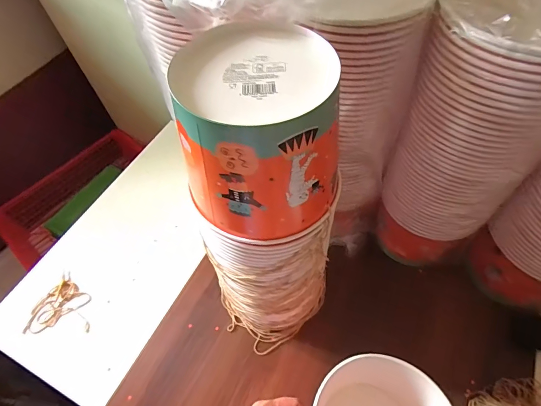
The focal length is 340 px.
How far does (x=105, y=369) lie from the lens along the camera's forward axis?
541 mm

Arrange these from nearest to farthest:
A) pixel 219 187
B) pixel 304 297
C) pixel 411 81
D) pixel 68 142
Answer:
pixel 219 187, pixel 411 81, pixel 304 297, pixel 68 142

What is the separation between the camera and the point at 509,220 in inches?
17.88

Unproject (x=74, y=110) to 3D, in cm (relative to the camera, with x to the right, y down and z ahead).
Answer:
(-62.3, -29.4, 109.6)

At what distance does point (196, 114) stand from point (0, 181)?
3.552 ft

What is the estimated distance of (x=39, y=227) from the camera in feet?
3.578

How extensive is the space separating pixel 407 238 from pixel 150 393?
18.68 inches

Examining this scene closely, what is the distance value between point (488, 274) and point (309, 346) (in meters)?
0.313

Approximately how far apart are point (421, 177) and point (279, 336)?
33.1 cm

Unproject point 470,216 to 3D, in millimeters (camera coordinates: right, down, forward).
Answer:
(262, 18, 445)

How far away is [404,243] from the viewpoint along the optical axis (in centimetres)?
57.9

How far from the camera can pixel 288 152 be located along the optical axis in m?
0.248

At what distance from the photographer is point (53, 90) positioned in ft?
3.370

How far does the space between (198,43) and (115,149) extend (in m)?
1.028

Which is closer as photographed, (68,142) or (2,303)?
(2,303)

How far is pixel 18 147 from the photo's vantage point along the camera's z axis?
1.005 m

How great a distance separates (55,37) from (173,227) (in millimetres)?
943

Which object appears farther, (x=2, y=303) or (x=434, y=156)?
(x=2, y=303)

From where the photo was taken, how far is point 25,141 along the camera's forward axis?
101.1cm

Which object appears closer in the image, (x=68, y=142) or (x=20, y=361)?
(x=20, y=361)

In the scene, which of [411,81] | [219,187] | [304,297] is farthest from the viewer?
[304,297]

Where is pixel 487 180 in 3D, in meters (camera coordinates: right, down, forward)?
(0.243, -0.025, 0.379)

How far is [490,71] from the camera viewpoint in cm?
28.3
